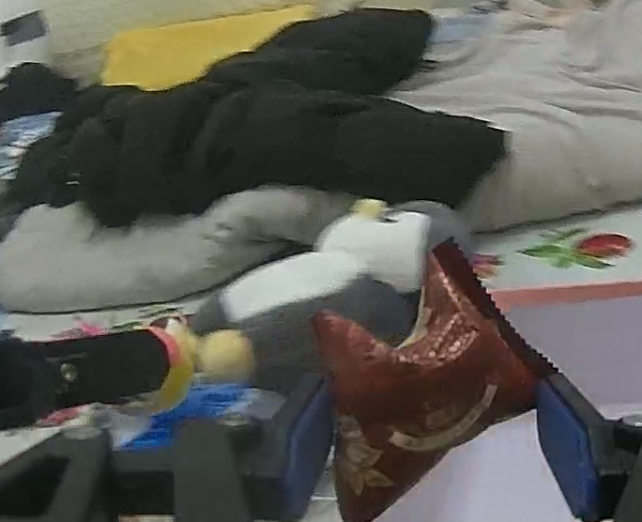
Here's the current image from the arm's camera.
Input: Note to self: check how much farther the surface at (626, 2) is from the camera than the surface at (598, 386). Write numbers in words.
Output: seventy-two centimetres
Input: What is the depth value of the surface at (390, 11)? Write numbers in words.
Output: one hundred eleven centimetres
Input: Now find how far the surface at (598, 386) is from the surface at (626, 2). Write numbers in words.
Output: one hundred three centimetres
